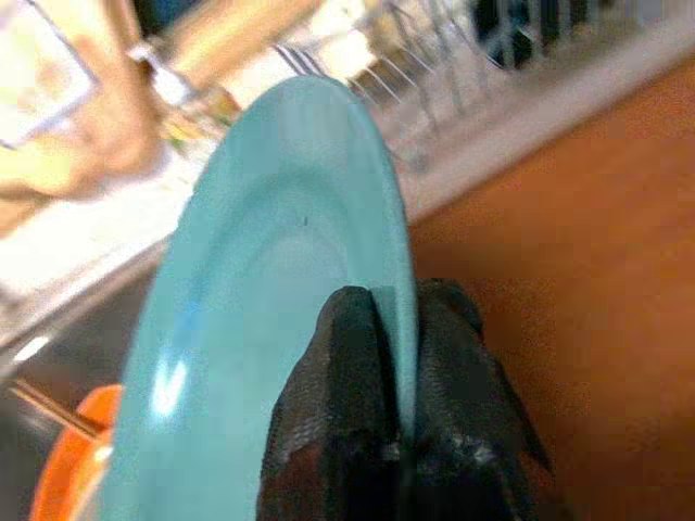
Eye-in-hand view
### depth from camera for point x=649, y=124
about 24.5cm

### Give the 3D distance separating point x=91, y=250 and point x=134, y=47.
about 27.8cm

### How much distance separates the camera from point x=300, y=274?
about 15.7cm

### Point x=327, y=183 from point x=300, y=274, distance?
about 3.8cm

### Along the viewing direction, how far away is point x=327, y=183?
about 13.4cm

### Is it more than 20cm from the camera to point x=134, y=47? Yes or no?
yes

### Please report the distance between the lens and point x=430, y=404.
about 6.1cm

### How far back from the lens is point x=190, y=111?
about 41.8cm

